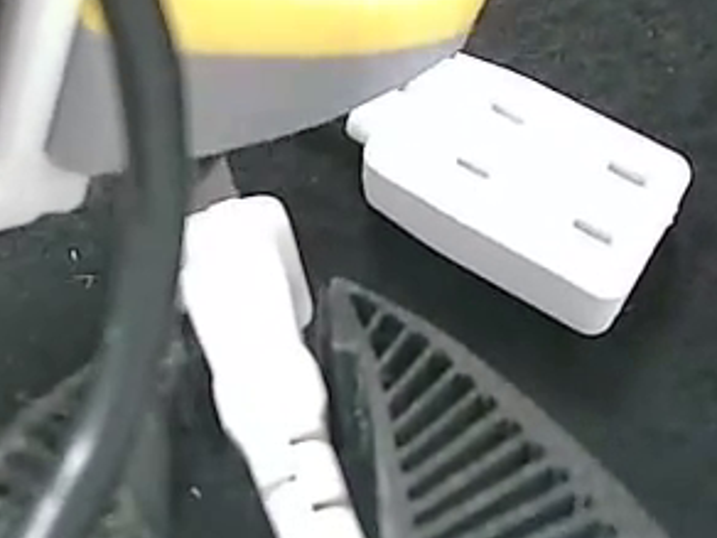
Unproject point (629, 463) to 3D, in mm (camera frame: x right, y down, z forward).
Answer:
(42, 30, 177)

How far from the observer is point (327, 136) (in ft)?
0.671

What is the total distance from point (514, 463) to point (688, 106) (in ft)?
0.400

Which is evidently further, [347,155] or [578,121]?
[347,155]

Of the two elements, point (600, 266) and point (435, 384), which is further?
point (600, 266)

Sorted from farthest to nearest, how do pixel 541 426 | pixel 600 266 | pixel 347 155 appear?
pixel 347 155, pixel 600 266, pixel 541 426

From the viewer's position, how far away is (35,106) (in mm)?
105

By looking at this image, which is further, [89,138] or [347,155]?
[347,155]

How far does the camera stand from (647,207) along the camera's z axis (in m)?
0.172

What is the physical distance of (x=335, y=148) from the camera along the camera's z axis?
20.3cm

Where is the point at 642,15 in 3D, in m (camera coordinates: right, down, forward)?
(0.054, -0.048, 0.210)

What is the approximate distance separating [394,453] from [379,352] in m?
0.017

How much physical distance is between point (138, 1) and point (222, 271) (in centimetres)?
4.8

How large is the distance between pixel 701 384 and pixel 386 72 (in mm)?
86

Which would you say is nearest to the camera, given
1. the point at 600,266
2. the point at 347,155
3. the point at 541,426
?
the point at 541,426

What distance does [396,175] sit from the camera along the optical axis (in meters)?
0.179

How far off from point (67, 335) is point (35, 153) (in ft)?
0.288

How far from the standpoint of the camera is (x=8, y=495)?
0.095 meters

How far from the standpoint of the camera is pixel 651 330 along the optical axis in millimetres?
185

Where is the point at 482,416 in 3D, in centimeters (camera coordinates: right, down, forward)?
(1.2, 1.4, 10.5)

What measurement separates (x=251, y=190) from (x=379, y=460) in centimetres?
10.6

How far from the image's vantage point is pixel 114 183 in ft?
0.668

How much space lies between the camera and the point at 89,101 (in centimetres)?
10.8
